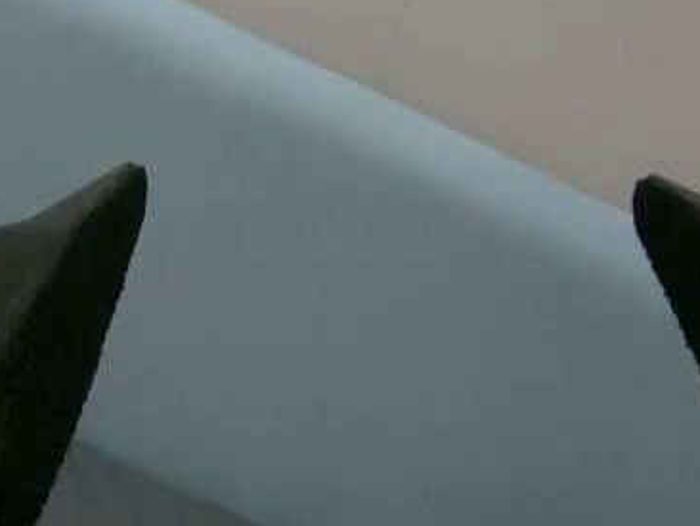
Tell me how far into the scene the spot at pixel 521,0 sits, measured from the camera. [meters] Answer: ~0.728 m
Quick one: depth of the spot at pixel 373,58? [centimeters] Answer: ~75.8 cm
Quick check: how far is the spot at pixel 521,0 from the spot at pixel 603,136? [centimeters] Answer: ~16.6 cm
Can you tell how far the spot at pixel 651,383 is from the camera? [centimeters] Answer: ~69.1 cm
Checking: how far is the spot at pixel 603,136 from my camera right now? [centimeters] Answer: ~77.1 cm
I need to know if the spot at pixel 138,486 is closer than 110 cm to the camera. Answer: Yes
